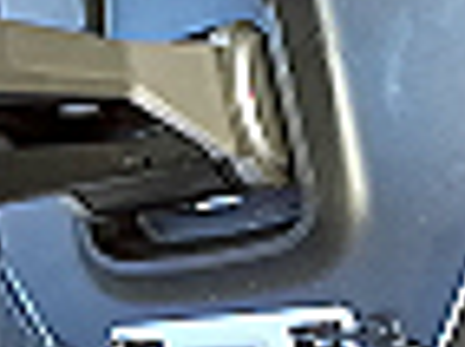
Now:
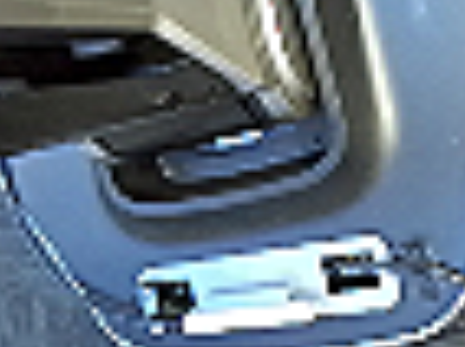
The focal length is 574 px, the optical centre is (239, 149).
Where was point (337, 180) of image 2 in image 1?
[310, 246]
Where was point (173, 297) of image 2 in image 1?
out of view
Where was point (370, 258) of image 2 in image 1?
[336, 327]
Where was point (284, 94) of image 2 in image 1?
[258, 163]
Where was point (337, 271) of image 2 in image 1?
[305, 340]
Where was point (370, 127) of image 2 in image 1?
[342, 198]
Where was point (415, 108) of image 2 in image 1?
[386, 181]
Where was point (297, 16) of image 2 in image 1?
[276, 88]
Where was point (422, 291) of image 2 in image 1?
out of view
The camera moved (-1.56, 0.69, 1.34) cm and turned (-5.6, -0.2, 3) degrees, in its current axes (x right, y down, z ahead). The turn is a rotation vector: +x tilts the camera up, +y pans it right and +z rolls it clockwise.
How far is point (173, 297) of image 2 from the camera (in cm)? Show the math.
Match in image 1: out of view, so can't triangulate
Estimated depth ~ 50.7 cm
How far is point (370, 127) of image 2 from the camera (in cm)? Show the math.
Match in image 1: (342, 198)
Lens distortion: small
Without the rotation = (342, 198) rotated by (5.6, 0.2, -3) degrees = (345, 136)
Disparity in x = 345 - 370 = -25 px
Pixels from centre = 345 - 239 = 106 px
Depth = (focal length * move right - pixels from centre * move ahead) / disparity = (574 * (-1.56) - 106 * 1.34) / (-25) = (-895.44 - 142.04) / (-25) = -1037.48 / (-25) = 41.5 cm
